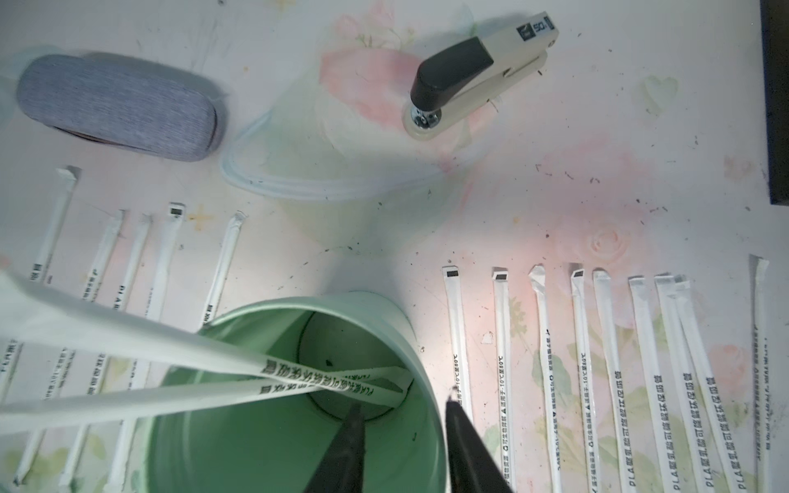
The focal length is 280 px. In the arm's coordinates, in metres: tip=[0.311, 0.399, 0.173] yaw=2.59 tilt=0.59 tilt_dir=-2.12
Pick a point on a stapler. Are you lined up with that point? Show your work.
Stapler: pixel (469, 72)
Spot straight below the gripper: (400, 339)
Offset right in the picture: about 0.053 m
Offset up in the picture: about 0.198 m
Picture right, in the arm's axes = (cos(yaw), sin(yaw)) = (cos(2.59), sin(2.59)) = (-0.852, 0.524)
Picture up, in the arm's axes = (-sin(yaw), cos(yaw)) = (-0.524, -0.852)
Move = offset right * picture right + offset up * picture up = 0.053 * (-0.852, 0.524) + 0.198 * (-0.524, -0.852) = (-0.149, -0.141) m
Target = tip + move = (0.311, 0.399) + (-0.149, -0.141) = (0.162, 0.258) m
Distance to move = sqrt((-0.149)^2 + (-0.141)^2) = 0.205 m
Lined up (within 0.02 m)? 0.205 >= 0.02, so no
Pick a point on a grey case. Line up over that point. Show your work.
Grey case: pixel (132, 110)
Spot straight below the gripper: (400, 339)
Offset right in the picture: about -0.226 m
Offset up in the picture: about 0.179 m
Picture right, in the arm's axes = (cos(yaw), sin(yaw)) = (cos(2.59), sin(2.59)) = (-0.852, 0.524)
Picture up, in the arm's axes = (-sin(yaw), cos(yaw)) = (-0.524, -0.852)
Move = offset right * picture right + offset up * picture up = -0.226 * (-0.852, 0.524) + 0.179 * (-0.524, -0.852) = (0.099, -0.271) m
Target = tip + move = (0.311, 0.399) + (0.099, -0.271) = (0.410, 0.128) m
Distance to move = sqrt(0.099^2 + (-0.271)^2) = 0.289 m
Lined up before moving (within 0.02 m)? 0.289 >= 0.02, so no
